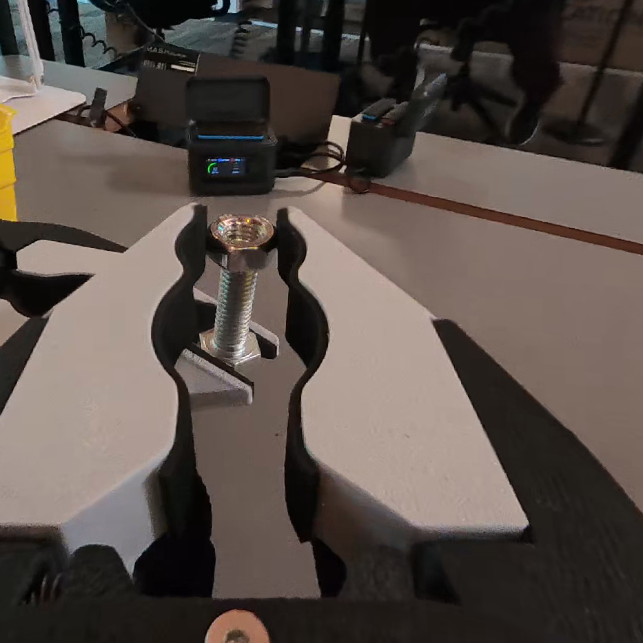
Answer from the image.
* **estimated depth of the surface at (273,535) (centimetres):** 25.2
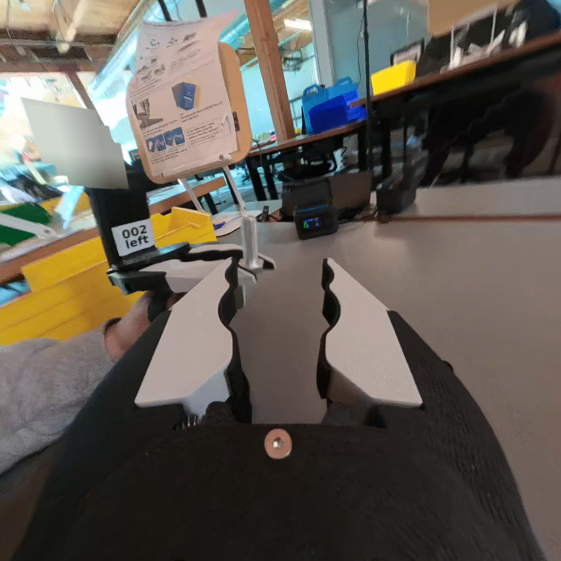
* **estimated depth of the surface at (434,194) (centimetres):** 46.2
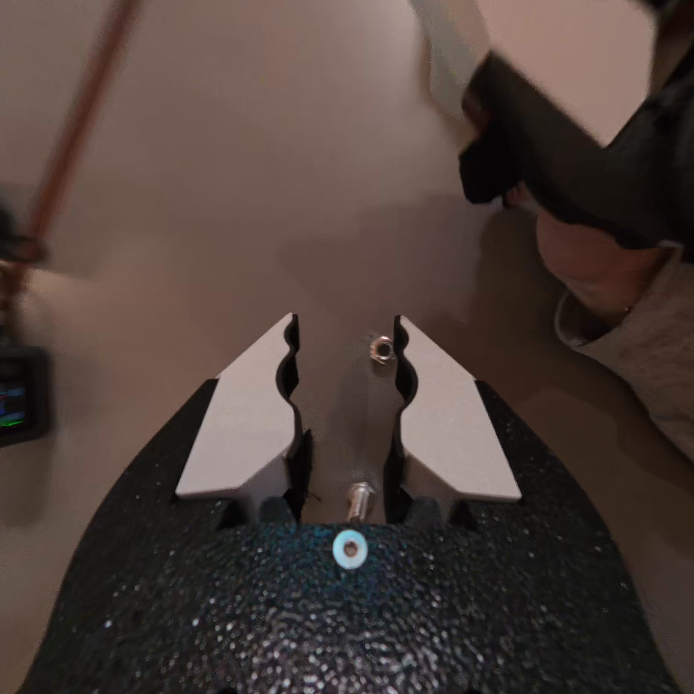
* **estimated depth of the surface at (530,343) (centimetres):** 18.6
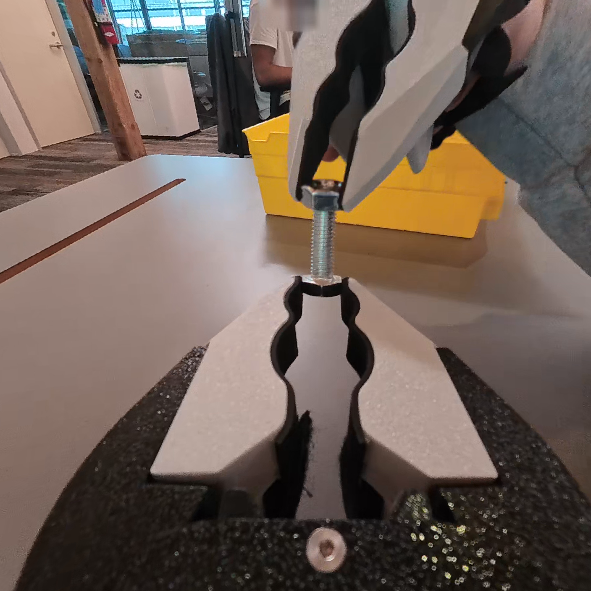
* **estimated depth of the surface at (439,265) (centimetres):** 34.0
